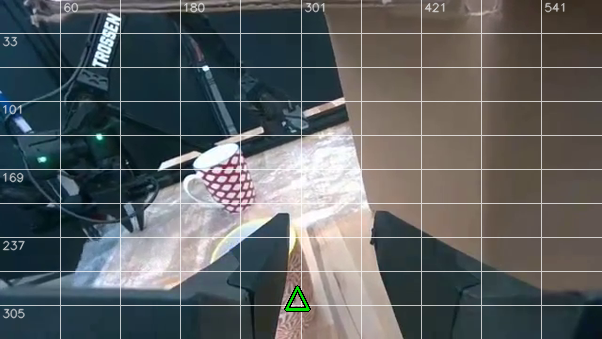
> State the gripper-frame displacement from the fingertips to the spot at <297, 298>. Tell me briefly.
The spot at <297, 298> is 0.017 metres left, 0.157 metres down and 0.135 metres forward.
